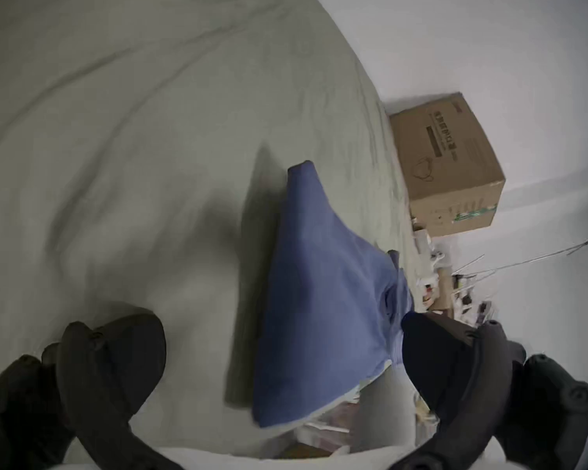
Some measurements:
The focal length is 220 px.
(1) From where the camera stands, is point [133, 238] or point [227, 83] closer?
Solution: point [133, 238]
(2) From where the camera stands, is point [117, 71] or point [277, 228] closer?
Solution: point [117, 71]
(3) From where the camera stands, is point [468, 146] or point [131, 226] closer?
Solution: point [131, 226]
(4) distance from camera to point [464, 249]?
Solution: 1.746 meters
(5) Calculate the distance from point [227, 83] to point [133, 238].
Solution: 0.134 meters
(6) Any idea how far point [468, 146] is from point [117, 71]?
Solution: 1.217 meters
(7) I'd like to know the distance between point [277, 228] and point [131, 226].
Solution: 0.103 meters
